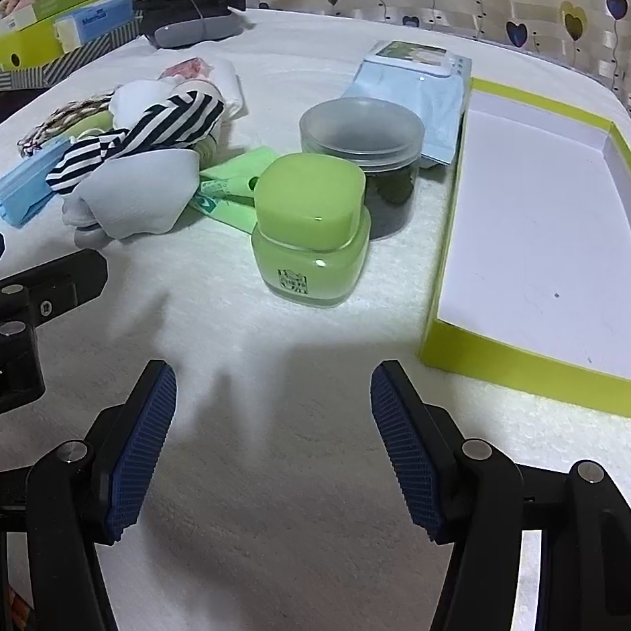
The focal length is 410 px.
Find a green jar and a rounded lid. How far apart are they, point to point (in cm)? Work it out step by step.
Green jar: pixel (311, 235), depth ≈ 16.9 cm
Rounded lid: pixel (378, 135), depth ≈ 20.5 cm
Difference across the image ≈ 6.9 cm
Depth difference = 20.5 - 16.9 = 3.6 cm
Distance = √(difference across the image² + depth difference²) = √(6.9² + 3.6²) = 7.8 cm
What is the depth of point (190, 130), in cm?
23.9
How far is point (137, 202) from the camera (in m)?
0.22
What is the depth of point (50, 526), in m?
0.05
